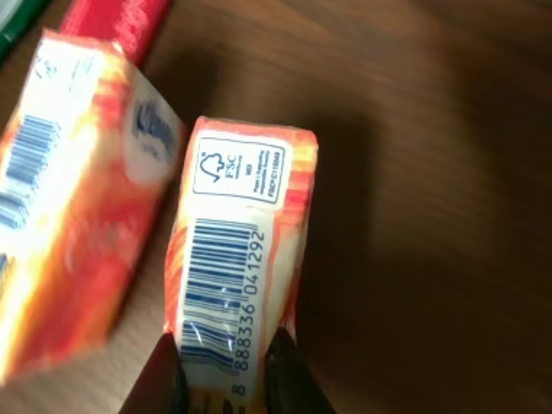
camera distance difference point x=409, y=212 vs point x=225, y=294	0.055 meters
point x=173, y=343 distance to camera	0.083 meters
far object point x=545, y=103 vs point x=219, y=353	Point x=545, y=103
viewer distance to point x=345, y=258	0.135 meters
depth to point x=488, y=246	0.132 meters
